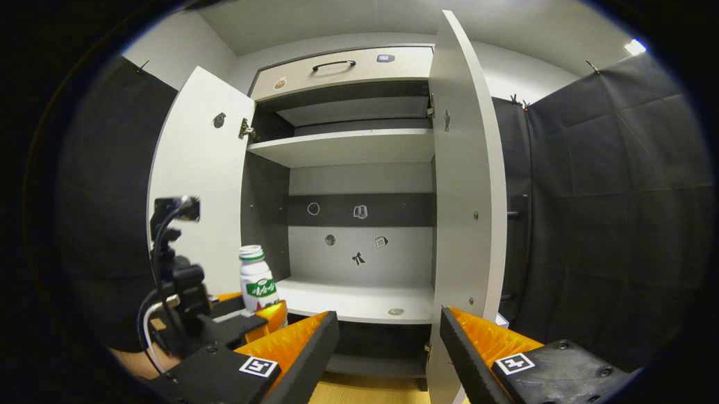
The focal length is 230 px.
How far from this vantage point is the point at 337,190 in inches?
28.50

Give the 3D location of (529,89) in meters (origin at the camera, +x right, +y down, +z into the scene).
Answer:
(1.205, -0.978, 1.076)

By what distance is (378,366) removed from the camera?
1.352 ft

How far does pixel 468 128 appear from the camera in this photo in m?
0.203

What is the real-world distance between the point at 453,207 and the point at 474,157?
104 millimetres

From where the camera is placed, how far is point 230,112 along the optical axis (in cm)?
41.9

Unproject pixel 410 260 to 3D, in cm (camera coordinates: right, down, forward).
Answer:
(16.0, 21.0, 66.2)

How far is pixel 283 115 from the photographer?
638mm

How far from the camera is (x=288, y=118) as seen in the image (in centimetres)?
66.5

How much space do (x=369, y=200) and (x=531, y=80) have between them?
5.719ft

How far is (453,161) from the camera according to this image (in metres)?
0.271

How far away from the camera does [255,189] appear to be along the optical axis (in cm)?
56.0

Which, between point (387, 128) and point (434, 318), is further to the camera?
point (387, 128)

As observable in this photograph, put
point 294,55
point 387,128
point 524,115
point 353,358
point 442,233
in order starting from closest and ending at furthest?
point 442,233
point 353,358
point 387,128
point 524,115
point 294,55

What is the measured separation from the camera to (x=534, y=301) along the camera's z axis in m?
0.778

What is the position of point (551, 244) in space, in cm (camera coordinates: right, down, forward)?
(91.7, 22.3, 75.3)

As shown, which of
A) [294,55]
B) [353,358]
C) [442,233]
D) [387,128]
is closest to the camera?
[442,233]

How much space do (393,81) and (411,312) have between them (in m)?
0.597

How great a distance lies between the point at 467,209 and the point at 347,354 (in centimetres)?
54.7

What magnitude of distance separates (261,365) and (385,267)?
25.40 inches

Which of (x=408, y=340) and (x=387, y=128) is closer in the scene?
(x=408, y=340)

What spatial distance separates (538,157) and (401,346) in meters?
1.208

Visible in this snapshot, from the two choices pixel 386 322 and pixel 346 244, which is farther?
pixel 346 244
